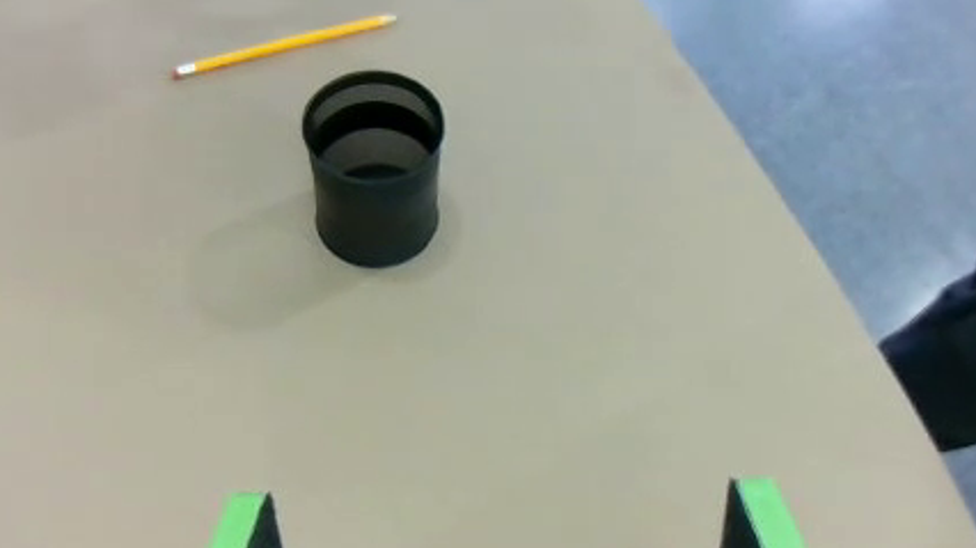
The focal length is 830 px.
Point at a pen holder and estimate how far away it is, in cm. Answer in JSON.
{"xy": [374, 124], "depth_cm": 52.2}
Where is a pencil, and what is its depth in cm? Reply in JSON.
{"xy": [367, 21], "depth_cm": 63.5}
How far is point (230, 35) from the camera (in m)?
0.622
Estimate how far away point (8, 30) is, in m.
0.609
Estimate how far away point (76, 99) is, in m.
0.580
